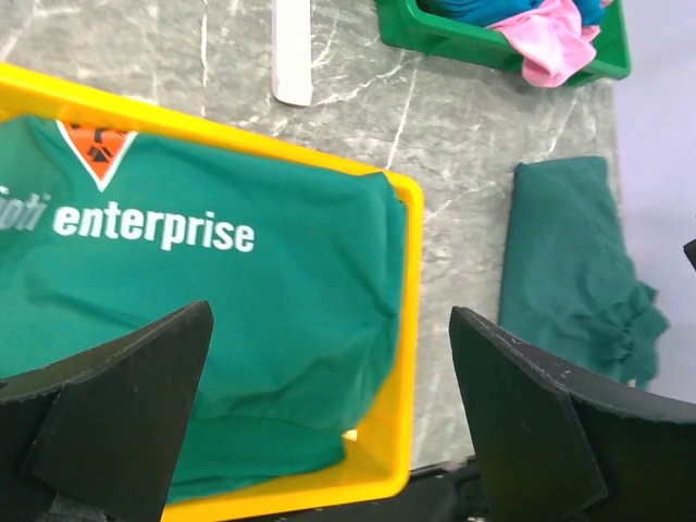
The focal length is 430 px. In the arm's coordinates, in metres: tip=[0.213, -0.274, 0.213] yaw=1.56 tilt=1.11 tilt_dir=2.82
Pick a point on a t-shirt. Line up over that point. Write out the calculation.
T-shirt: at (126, 227)
Spot straight below the gripper: (198, 317)
Offset right in the image ~ -0.056 m
Offset up in the image ~ 0.053 m
Image right, in the arm's axes = (cos(yaw), sin(yaw)) = (cos(1.56), sin(1.56)) = (0.011, 1.000)
Image up, in the arm's axes = (-sin(yaw), cos(yaw)) = (-1.000, 0.011)
Move = offset right * image right + offset up * image up = -0.056 * (0.011, 1.000) + 0.053 * (-1.000, 0.011) = (-0.054, -0.055) m
Target = tip + move = (0.213, -0.274) + (-0.054, -0.055) = (0.159, -0.329) m
Distance to move = sqrt((-0.054)**2 + (-0.055)**2) = 0.077 m
Lined up already (within 0.02 m)? 0.077 >= 0.02, so no
